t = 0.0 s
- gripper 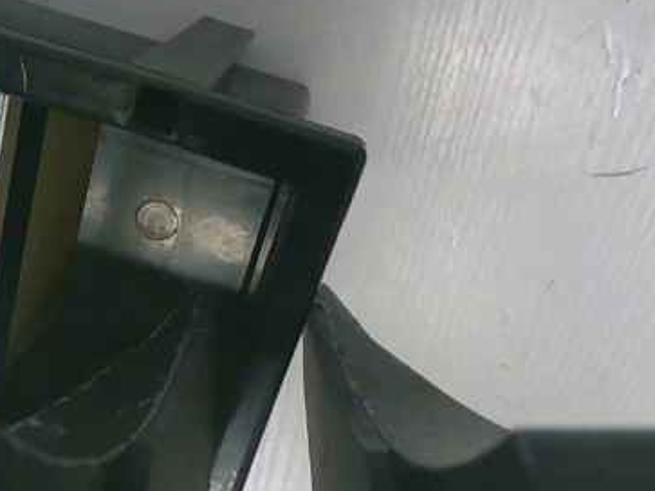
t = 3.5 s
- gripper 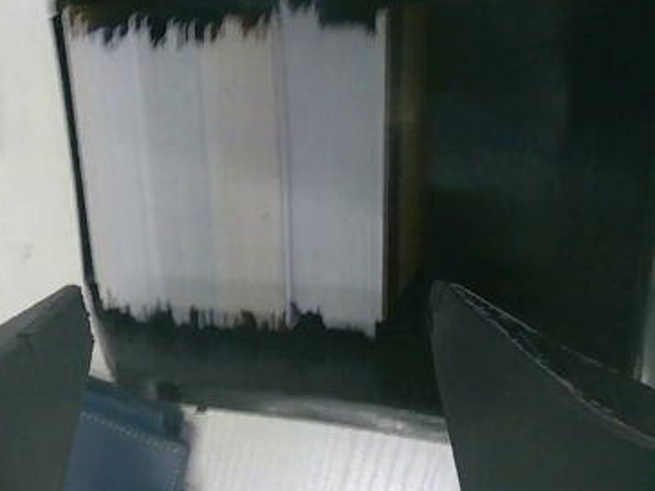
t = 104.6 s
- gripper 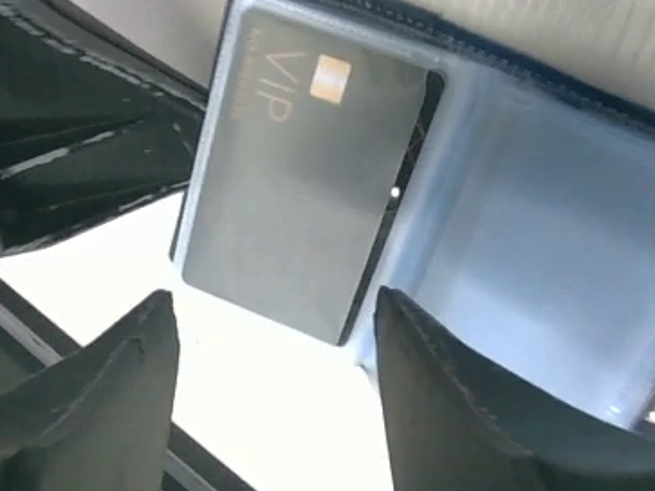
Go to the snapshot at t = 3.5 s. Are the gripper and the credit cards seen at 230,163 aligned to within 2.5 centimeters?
yes
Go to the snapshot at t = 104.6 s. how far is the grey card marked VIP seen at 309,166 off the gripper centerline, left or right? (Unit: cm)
1.2 to the right
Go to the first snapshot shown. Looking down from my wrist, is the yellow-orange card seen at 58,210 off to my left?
yes
